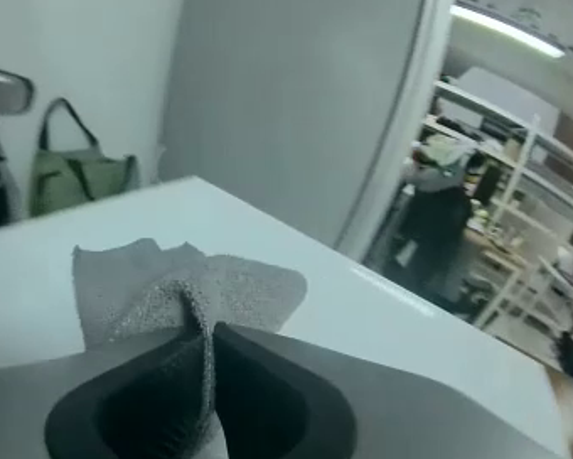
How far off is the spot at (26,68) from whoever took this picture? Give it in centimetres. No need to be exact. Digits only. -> 29
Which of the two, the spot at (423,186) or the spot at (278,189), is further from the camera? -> spot at (423,186)
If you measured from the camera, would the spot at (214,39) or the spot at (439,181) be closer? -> spot at (214,39)
